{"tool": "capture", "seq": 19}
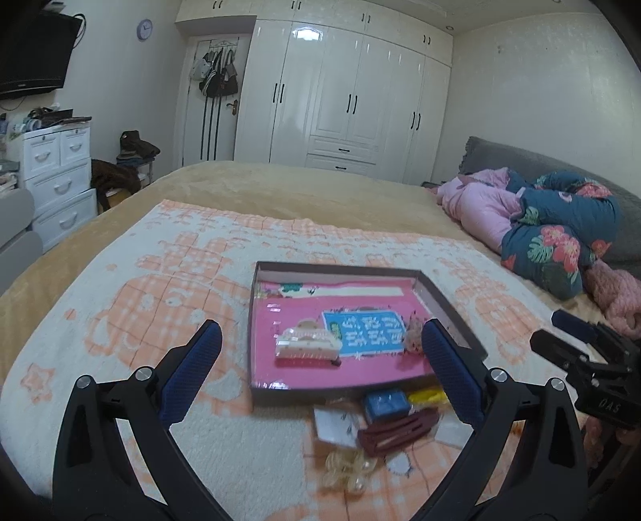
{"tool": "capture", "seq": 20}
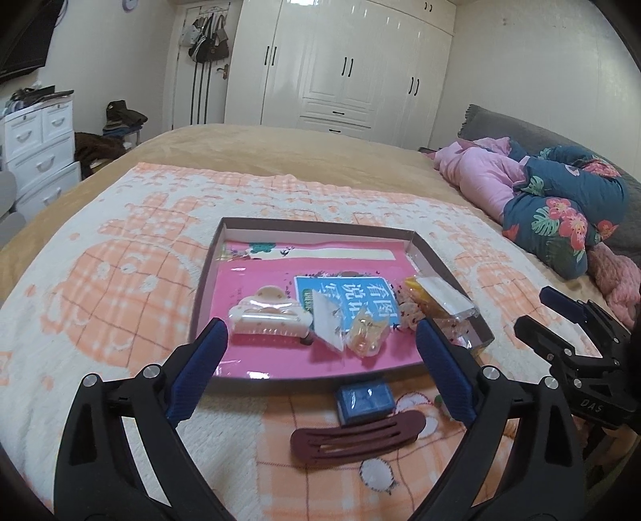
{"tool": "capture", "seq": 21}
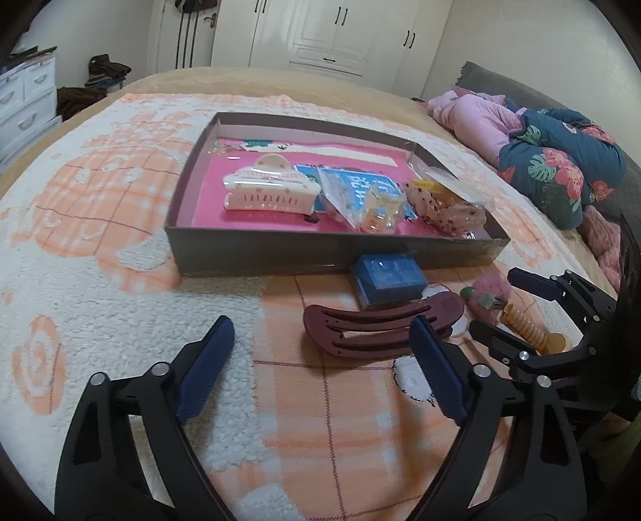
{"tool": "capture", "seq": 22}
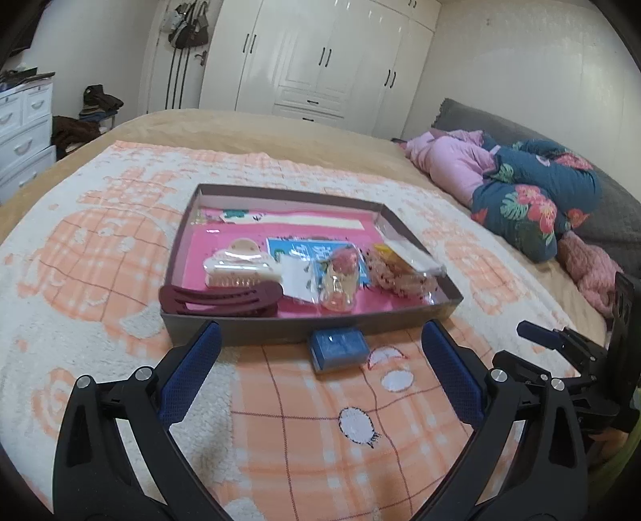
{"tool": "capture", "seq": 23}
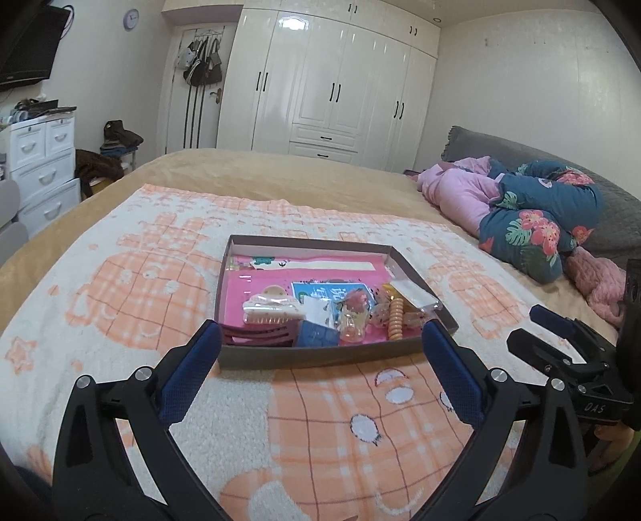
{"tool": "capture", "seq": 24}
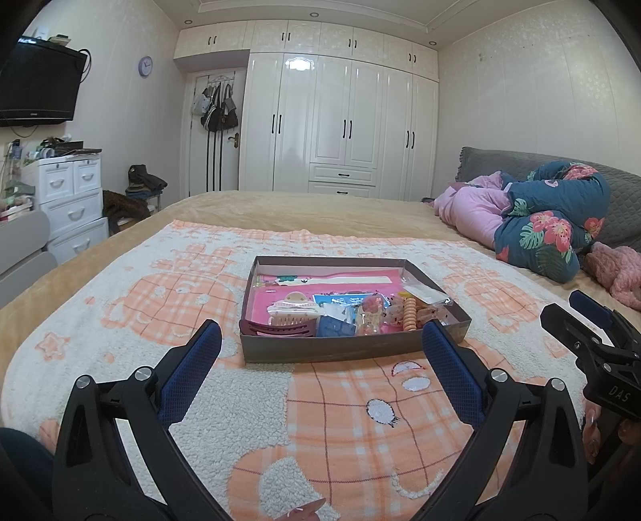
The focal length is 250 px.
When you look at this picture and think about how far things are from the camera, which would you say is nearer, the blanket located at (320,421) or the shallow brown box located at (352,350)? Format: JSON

{"result": "blanket"}

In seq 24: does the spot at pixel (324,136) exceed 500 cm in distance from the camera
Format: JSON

{"result": false}

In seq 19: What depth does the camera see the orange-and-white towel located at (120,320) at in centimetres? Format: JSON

{"result_cm": 23.9}

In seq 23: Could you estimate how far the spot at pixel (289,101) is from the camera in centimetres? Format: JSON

{"result_cm": 222.3}

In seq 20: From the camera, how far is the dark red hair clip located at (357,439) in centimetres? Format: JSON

{"result_cm": 14.4}

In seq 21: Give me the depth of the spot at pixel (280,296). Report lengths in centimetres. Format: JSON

{"result_cm": 14.2}

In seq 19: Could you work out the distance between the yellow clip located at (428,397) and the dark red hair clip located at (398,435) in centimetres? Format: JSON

{"result_cm": 7.3}

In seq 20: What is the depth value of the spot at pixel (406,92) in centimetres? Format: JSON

{"result_cm": 218.9}

